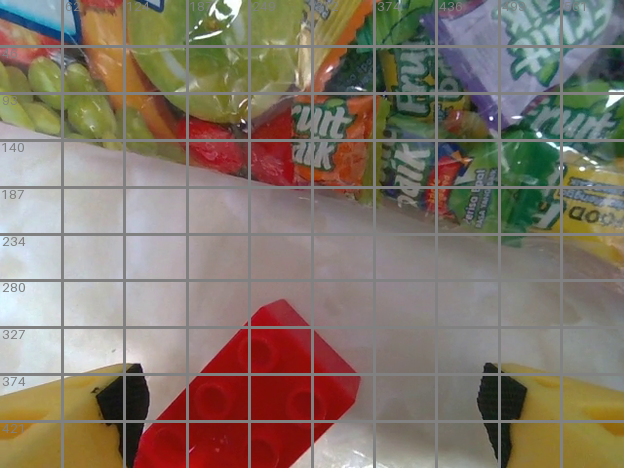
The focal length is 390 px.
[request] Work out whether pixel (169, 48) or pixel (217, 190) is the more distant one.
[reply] pixel (217, 190)
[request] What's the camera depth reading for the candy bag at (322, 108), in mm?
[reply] 84mm
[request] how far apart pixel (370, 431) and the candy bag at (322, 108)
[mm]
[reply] 86mm
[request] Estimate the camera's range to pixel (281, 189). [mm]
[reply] 113mm
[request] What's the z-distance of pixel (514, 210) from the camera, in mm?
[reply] 82mm
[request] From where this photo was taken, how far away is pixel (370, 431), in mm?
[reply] 105mm
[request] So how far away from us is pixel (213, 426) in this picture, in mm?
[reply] 93mm
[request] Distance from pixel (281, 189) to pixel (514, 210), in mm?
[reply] 62mm
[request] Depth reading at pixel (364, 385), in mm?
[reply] 106mm
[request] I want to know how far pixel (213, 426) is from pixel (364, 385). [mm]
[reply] 41mm
